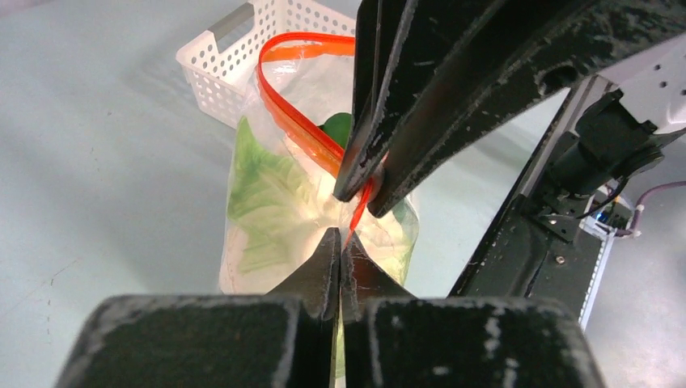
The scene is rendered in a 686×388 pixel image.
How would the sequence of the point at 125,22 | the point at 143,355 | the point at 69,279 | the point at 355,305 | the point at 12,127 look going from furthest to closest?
1. the point at 125,22
2. the point at 12,127
3. the point at 69,279
4. the point at 355,305
5. the point at 143,355

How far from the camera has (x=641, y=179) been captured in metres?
0.521

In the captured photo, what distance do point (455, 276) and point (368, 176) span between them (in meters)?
0.309

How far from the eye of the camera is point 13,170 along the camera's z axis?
0.372 metres

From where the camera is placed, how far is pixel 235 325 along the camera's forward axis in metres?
0.032

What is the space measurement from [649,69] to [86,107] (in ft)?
2.065

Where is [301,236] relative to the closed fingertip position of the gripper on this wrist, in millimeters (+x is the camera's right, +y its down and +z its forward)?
(-22, 3, 37)

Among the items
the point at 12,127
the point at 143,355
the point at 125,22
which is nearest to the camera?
the point at 143,355

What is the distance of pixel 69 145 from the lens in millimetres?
399

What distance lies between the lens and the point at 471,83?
3.71 inches

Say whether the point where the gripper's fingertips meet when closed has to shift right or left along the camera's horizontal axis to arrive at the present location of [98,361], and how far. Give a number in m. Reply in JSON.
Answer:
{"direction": "left", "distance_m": 0.020}

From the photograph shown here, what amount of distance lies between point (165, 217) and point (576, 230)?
1.624ft

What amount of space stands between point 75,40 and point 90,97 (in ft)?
0.396

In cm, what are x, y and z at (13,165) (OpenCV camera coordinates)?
(-36.1, -3.2, 37.5)

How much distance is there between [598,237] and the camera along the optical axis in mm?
449

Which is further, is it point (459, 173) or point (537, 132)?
point (537, 132)

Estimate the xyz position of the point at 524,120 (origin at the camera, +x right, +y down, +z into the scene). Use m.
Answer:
(0.290, -0.121, 0.560)

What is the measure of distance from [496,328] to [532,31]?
7.3 cm

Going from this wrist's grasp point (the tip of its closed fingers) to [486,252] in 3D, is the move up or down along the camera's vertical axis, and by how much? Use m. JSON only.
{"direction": "down", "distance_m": 0.050}

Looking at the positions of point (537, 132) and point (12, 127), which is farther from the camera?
point (537, 132)

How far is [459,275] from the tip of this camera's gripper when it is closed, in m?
0.288

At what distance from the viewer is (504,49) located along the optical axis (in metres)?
0.085

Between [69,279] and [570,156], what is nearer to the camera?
[69,279]

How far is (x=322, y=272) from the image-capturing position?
9.5 cm

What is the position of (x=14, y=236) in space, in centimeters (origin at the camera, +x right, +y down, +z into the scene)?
(-32.3, 4.1, 33.7)

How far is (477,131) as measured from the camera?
10.2 centimetres

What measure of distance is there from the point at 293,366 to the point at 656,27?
0.092 metres
